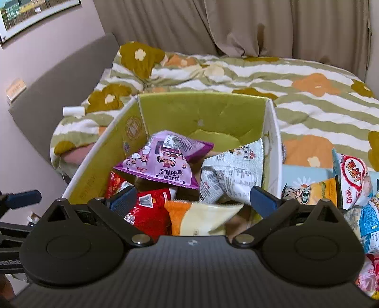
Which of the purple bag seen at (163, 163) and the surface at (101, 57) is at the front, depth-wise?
the purple bag seen at (163, 163)
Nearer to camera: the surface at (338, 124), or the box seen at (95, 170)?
the box seen at (95, 170)
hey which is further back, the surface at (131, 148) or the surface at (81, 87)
the surface at (81, 87)
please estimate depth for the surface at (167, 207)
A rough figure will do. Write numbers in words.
nine inches
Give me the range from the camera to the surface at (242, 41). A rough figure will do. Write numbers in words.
forty inches
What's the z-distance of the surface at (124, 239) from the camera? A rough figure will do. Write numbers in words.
two inches
